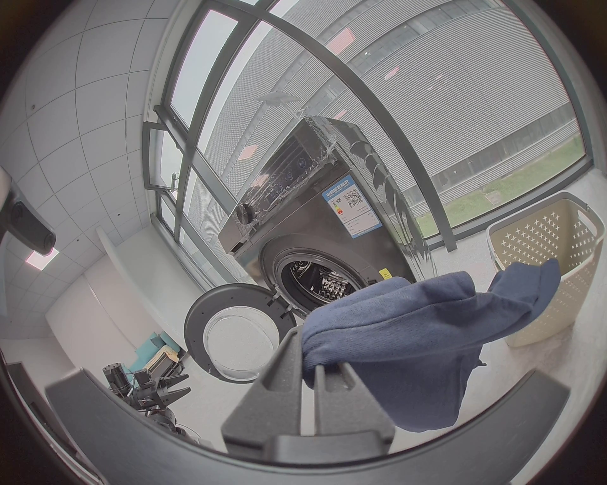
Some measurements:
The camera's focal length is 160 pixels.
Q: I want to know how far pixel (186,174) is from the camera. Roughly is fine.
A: Around 1.7 m.
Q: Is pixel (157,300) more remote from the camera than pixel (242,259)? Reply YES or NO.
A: YES
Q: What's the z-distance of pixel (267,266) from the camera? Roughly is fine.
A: Maybe 0.6 m.
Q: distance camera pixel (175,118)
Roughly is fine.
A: About 1.3 m from the camera.
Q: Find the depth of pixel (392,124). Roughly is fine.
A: About 0.6 m.
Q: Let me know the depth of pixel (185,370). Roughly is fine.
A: Close to 1.8 m.
